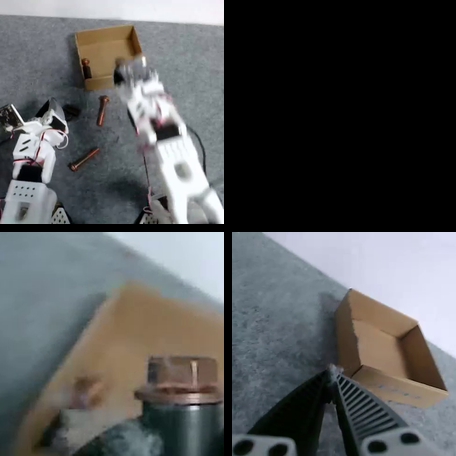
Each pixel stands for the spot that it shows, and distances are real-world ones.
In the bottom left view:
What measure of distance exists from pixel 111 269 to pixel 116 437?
1.155 ft

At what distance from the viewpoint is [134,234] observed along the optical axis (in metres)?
0.472

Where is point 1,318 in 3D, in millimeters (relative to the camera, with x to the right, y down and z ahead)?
(-76, -18, 392)

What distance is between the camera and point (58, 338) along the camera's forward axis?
38.8cm

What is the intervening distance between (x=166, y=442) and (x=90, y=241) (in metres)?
0.383

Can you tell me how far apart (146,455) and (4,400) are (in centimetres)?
24.0

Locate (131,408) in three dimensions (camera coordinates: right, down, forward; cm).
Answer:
(1.3, 4.3, 35.5)

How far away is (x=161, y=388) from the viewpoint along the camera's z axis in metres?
0.118

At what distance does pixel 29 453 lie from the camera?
0.274 meters

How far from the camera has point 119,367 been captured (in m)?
0.378

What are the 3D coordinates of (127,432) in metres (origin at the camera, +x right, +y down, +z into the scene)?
(0.003, 0.019, 0.116)

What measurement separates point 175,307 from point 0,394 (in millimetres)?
126

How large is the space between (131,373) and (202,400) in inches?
10.32

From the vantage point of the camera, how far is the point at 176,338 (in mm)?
380

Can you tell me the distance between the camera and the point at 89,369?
1.170 feet

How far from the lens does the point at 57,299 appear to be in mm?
418

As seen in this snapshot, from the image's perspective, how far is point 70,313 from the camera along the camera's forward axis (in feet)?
1.345
